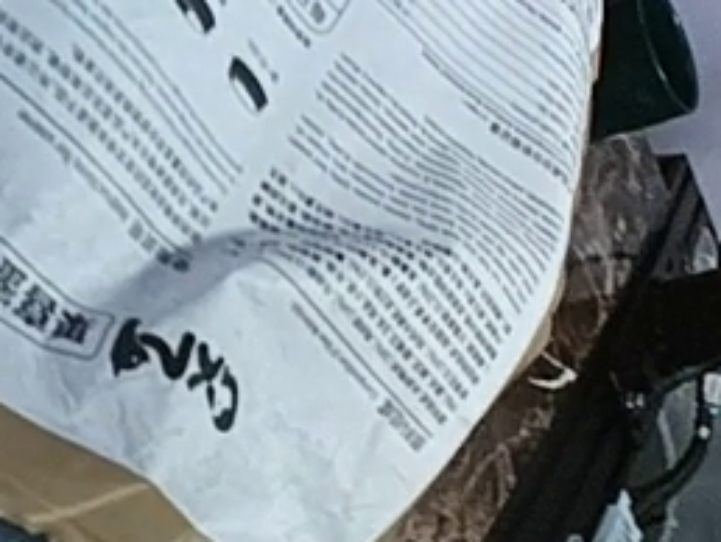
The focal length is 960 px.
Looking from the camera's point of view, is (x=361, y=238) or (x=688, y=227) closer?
(x=361, y=238)

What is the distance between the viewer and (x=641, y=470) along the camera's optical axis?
60.5 centimetres

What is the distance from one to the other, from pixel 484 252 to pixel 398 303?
0.04 meters

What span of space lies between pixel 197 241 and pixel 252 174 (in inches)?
1.03

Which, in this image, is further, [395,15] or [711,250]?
[711,250]

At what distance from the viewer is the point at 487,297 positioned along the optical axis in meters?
0.28

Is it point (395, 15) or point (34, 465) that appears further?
point (395, 15)

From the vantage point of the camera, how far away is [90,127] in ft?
0.70

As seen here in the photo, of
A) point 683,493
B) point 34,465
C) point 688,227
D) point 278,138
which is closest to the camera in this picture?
point 34,465

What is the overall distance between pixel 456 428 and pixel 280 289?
2.95 inches

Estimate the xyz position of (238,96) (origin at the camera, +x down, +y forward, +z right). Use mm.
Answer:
(-46, 249, -32)

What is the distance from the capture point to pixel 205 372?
21.7cm

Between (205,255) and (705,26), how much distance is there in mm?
639

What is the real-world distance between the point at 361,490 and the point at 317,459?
0.057 feet

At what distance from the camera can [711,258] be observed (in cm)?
79.0

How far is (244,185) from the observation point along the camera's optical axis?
25.2cm

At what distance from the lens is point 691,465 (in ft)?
2.11

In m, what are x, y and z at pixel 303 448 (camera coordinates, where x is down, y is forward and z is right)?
(0.048, 0.257, -0.015)

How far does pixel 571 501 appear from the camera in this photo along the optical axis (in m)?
0.53

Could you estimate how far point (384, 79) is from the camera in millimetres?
285

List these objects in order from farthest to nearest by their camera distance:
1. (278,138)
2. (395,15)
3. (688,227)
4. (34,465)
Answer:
(688,227) → (395,15) → (278,138) → (34,465)

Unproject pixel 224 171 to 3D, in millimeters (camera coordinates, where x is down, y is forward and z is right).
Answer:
(-26, 248, -35)

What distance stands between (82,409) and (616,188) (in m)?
0.53
